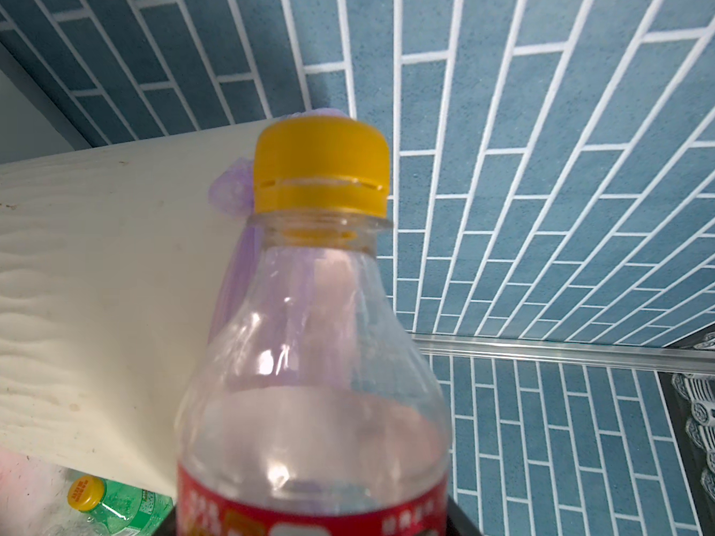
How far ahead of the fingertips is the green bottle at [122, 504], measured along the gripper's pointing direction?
about 204 mm
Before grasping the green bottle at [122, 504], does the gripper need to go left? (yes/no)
yes
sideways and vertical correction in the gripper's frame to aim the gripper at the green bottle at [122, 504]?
207 mm left / 285 mm down
